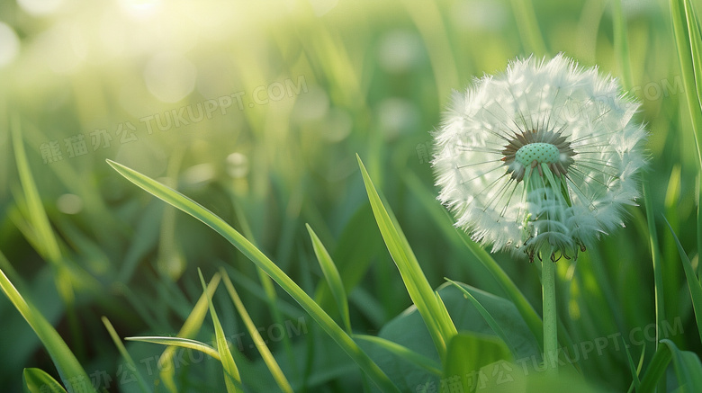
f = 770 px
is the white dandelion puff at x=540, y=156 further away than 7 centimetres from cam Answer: yes
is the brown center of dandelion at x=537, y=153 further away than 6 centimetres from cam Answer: yes
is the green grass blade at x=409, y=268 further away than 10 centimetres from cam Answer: yes
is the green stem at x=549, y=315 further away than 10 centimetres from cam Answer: yes
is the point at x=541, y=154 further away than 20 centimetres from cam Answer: no
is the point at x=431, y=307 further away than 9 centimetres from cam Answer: yes
